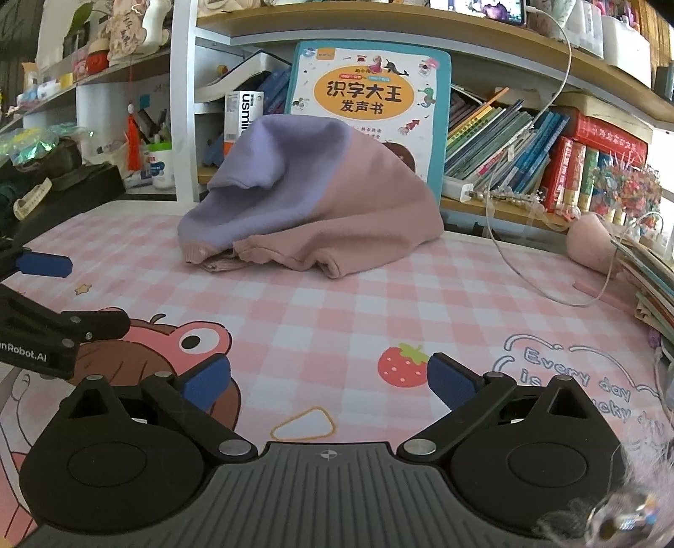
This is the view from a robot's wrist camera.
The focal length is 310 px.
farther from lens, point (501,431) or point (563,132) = point (563,132)
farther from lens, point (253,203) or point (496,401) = point (253,203)
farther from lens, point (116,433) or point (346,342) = point (346,342)
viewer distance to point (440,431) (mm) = 60
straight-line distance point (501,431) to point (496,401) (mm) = 16
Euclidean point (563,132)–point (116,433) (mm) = 649
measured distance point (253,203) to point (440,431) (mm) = 328
